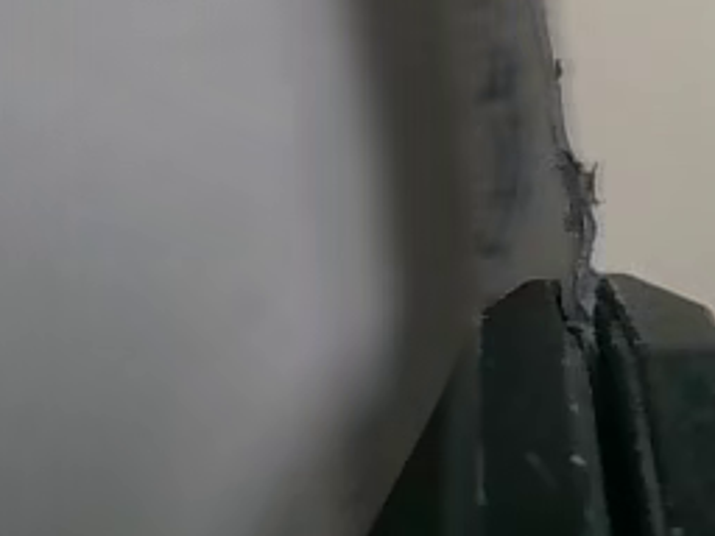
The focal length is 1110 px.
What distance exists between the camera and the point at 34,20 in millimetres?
120

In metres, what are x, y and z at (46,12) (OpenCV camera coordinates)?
(-0.033, -0.027, 0.120)

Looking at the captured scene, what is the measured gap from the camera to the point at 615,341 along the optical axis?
77 mm

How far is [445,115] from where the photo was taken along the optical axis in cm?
10.8

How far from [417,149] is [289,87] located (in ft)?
0.047

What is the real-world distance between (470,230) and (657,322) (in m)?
0.030

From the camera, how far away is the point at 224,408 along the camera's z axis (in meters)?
0.101

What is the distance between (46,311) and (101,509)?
0.020 meters

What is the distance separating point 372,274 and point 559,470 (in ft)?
0.135

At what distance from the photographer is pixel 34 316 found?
4.27 inches

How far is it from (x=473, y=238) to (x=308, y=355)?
0.062 ft

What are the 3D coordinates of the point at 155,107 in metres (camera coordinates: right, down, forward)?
(-0.020, -0.016, 0.111)

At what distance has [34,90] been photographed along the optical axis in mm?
118

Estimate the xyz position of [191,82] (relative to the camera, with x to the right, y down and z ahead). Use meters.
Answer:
(-0.016, -0.019, 0.112)

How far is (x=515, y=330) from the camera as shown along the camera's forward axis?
3.08 inches

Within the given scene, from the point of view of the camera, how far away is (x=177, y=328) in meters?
0.104

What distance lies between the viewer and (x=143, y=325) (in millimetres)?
105

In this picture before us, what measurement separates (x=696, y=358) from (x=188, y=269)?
50 mm
